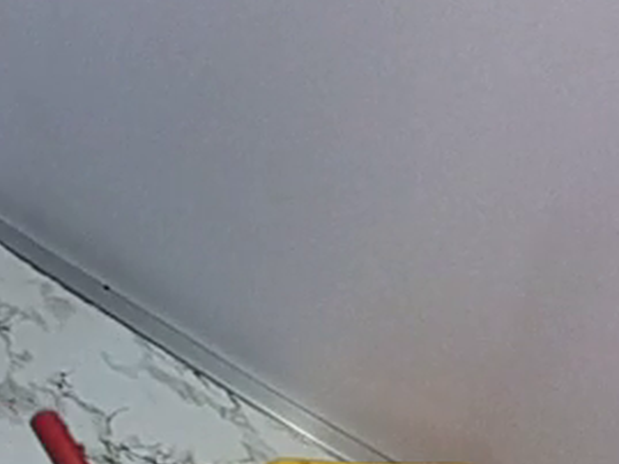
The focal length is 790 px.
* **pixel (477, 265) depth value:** 0.491 m
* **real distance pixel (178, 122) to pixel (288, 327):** 0.172 m
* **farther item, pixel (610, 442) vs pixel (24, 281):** Pixel (24, 281)
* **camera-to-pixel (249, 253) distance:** 0.572 m
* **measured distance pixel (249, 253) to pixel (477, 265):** 0.169 m
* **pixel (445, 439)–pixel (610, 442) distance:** 0.127 m
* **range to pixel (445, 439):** 0.577 m
